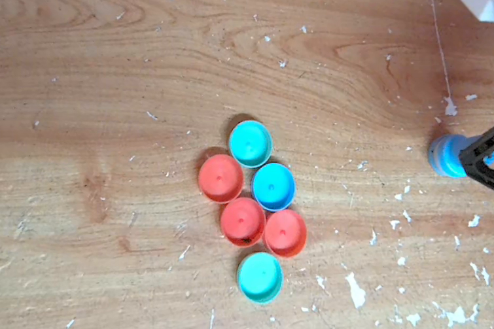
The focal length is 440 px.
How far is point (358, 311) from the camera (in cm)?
27.3
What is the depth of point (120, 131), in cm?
24.9
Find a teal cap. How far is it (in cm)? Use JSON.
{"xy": [258, 269], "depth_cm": 25.5}
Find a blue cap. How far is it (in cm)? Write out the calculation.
Pixel: (271, 182)
Edges: (257, 170), (291, 204)
Apparent span = √((291 - 257)² + (204 - 170)²) = 48 px
Actual span ≈ 2.7 cm
Depth = focal length · actual span / apparent span = 440 · 2.7 / 48 = 24.8 cm
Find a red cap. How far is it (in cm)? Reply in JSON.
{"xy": [241, 214], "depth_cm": 25.7}
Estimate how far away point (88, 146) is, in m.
0.243
